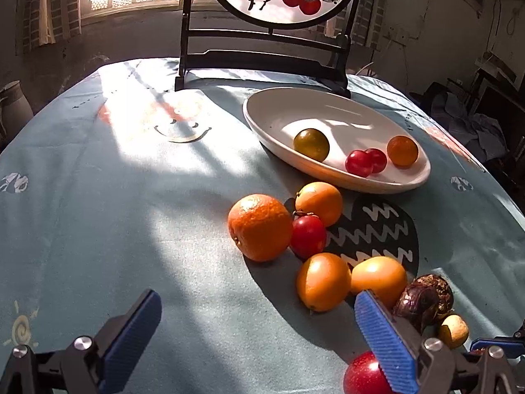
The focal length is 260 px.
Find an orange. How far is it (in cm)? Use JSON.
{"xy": [258, 221], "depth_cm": 15.9}
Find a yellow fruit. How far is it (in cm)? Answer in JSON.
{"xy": [320, 199], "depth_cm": 19.7}
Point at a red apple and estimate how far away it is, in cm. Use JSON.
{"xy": [368, 391], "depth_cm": 10.2}
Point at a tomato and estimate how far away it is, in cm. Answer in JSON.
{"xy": [309, 232], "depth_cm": 18.2}
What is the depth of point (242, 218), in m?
0.162
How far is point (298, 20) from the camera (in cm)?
39.6
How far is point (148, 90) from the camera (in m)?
0.374
